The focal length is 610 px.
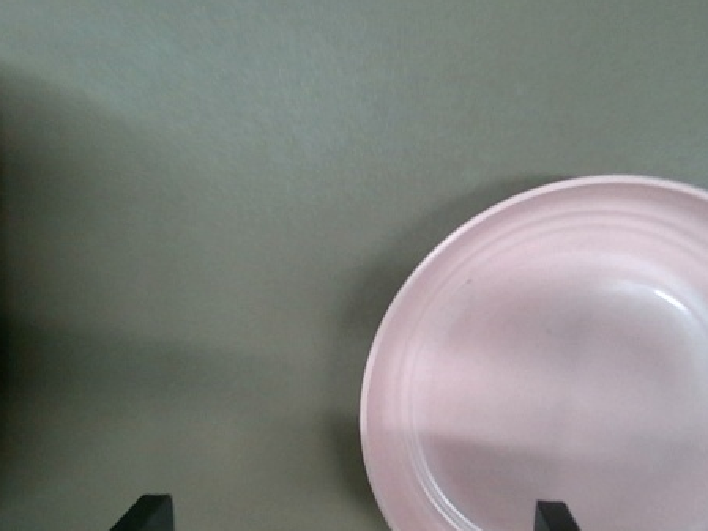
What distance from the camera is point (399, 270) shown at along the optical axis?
10.71 inches

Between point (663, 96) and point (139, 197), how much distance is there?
23.1cm

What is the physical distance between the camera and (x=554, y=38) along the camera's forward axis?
25.6 cm

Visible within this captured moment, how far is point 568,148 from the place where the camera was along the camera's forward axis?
0.852 ft

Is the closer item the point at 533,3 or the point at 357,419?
the point at 533,3

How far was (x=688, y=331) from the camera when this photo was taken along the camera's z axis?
0.26 meters

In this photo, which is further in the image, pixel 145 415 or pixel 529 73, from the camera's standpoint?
pixel 145 415

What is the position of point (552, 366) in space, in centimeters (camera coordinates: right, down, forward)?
(8.9, 4.5, 26.6)

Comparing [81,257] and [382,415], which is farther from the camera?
[81,257]

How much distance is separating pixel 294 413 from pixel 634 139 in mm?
194

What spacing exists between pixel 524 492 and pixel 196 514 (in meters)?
0.16

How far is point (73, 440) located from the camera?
294 mm

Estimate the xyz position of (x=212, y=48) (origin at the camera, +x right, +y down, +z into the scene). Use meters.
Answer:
(-0.060, -0.092, 0.270)

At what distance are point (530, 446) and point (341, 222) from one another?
133 mm

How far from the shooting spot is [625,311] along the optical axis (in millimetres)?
261

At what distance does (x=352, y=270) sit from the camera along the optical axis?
0.27 metres

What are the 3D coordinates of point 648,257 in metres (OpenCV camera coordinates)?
(0.127, -0.003, 0.255)

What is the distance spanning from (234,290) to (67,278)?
7.7cm

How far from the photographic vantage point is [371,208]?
0.886 feet

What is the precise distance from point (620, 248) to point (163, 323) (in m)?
0.21

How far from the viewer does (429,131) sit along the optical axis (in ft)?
0.87
